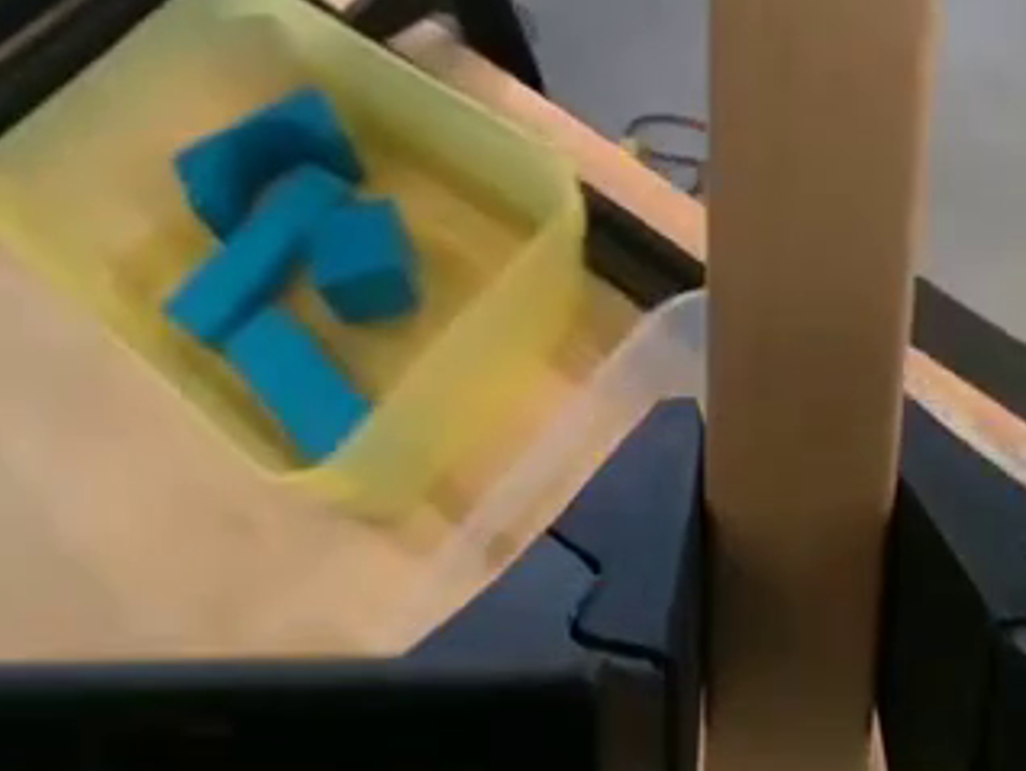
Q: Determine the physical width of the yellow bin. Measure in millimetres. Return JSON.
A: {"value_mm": 142}
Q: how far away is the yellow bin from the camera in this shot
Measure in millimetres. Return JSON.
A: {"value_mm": 392}
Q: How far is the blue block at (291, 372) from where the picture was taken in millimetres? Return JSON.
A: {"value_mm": 348}
